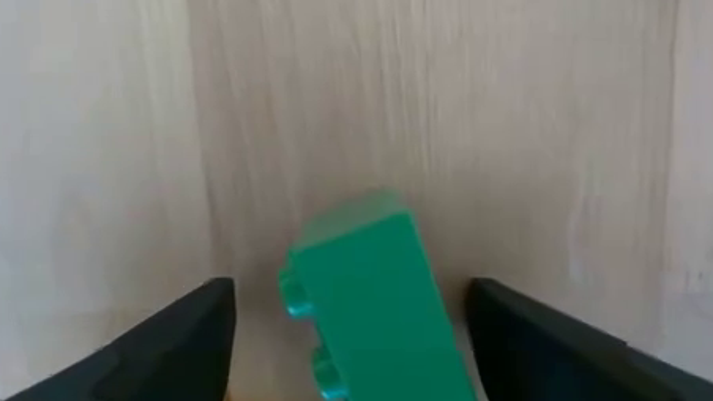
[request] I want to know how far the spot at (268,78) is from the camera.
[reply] 10.2 cm
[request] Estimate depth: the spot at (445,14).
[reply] 10.3 cm
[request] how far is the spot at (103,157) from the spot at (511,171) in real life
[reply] 8.5 cm
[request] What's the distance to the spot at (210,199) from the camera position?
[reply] 10.4 cm
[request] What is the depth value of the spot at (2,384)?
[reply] 10.6 cm
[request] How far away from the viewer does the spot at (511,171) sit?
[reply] 10.7 cm
